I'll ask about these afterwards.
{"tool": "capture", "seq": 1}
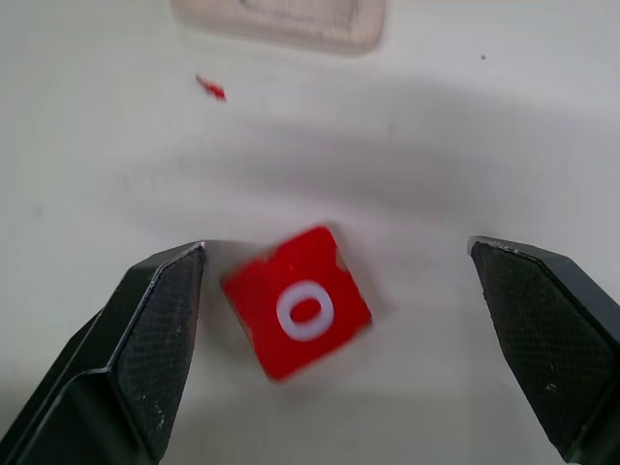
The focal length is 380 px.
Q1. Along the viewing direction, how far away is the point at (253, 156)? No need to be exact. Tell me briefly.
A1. Estimated at 0.11 meters.

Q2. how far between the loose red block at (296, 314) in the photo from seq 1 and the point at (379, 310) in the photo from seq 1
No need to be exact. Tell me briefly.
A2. Roughly 0.02 meters in a straight line.

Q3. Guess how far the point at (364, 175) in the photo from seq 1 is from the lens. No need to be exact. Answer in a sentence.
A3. The camera is 0.11 meters from the point at (364, 175) in the photo from seq 1.

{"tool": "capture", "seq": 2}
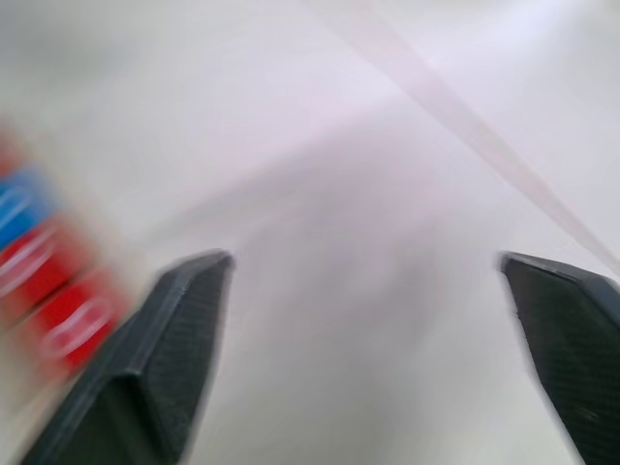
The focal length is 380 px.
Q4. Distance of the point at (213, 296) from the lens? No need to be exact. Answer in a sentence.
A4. The camera is 0.08 meters from the point at (213, 296).

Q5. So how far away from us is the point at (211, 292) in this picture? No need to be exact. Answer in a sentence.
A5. The camera is 0.08 meters from the point at (211, 292).

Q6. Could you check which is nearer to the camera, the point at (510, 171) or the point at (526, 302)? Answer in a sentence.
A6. The point at (526, 302) sits closer.

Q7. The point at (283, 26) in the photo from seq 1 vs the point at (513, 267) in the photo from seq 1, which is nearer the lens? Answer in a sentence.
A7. The point at (513, 267) in the photo from seq 1 is in front.

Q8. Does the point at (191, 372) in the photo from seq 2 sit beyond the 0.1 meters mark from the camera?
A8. nope

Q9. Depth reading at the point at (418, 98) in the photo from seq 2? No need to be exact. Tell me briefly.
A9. Looks like 0.24 meters.

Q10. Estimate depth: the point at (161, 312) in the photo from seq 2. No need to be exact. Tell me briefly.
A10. Close to 0.06 meters.

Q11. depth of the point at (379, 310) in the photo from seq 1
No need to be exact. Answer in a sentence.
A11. The camera is 0.10 meters from the point at (379, 310) in the photo from seq 1.

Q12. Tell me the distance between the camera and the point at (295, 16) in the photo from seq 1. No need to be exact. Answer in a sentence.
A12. I'd say 0.11 meters.

